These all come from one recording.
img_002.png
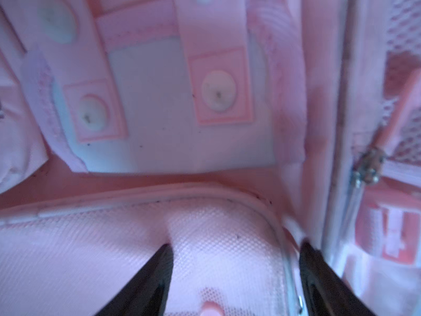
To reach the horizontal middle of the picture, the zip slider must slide left.
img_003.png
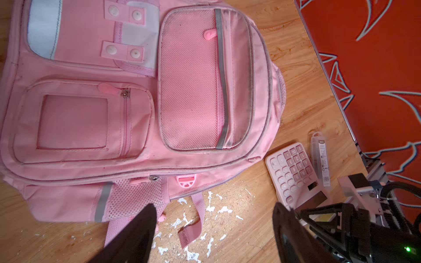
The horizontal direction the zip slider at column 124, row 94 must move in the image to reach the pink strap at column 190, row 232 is right.
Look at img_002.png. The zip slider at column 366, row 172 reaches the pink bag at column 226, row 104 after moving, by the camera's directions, 5.6 cm left, 2.5 cm up and 0.1 cm back.
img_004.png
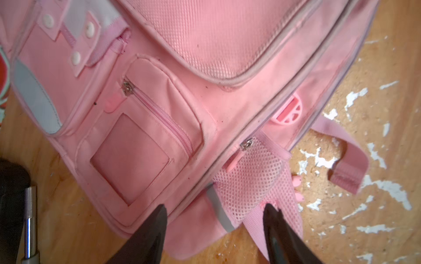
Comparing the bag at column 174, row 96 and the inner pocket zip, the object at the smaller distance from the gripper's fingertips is the bag.
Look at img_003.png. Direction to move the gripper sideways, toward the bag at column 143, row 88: left.
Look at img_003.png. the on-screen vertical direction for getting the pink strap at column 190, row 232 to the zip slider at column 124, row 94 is up
